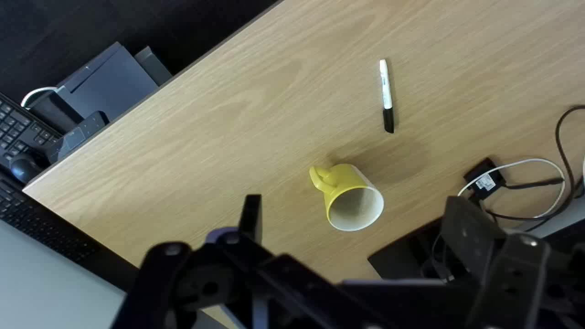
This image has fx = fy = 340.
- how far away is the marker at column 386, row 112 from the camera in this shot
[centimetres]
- Around 58.9 centimetres.
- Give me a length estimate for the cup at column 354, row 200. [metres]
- I'd guess 0.121 metres.
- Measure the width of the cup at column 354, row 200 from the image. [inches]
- Around 3.2 inches, I'd say.
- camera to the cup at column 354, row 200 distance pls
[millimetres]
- The camera is 630 millimetres from the cup at column 354, row 200.
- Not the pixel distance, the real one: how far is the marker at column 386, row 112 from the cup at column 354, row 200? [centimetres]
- It comes to 17.1 centimetres.
